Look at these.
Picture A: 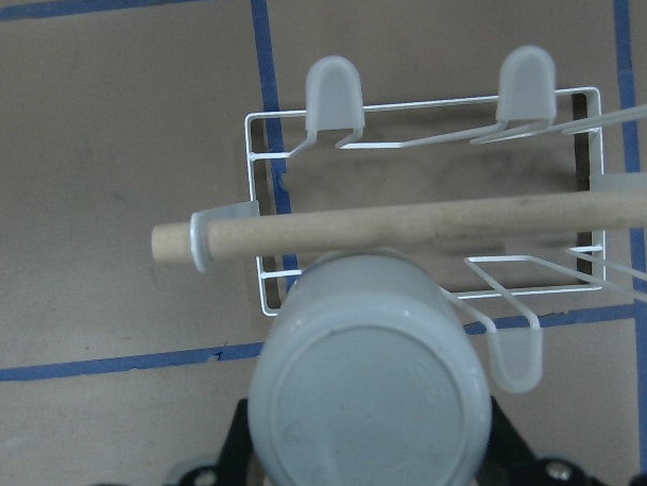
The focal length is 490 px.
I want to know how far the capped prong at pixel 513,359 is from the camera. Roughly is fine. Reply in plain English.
The capped prong at pixel 513,359 sits 181 mm from the camera.
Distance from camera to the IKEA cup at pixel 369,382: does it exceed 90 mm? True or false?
true
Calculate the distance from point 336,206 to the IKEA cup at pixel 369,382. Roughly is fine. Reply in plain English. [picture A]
The straight-line distance between point 336,206 and the IKEA cup at pixel 369,382 is 203 mm.
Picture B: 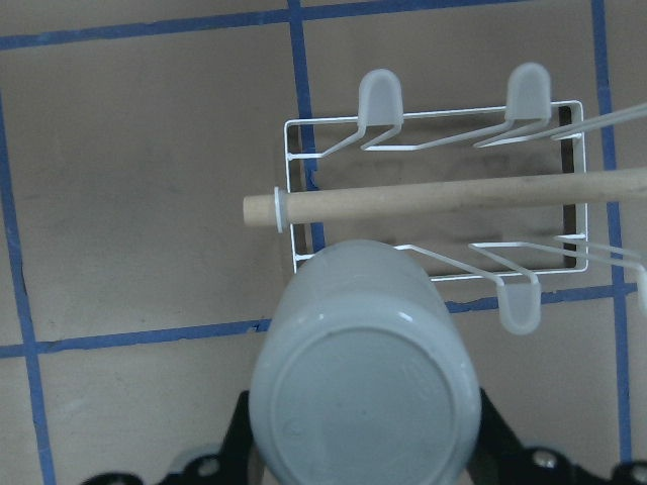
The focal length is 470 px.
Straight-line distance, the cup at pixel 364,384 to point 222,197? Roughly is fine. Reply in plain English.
From the cup at pixel 364,384 to point 222,197 it is 269 mm.
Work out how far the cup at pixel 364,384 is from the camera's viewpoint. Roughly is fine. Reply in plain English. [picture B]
The cup at pixel 364,384 is at a depth of 125 mm.
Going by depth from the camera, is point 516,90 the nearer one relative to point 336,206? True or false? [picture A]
true
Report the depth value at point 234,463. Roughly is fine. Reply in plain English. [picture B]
As far as I can tell, point 234,463 is 112 mm from the camera.
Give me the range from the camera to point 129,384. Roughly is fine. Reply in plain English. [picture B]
The distance between the lens and point 129,384 is 376 mm.
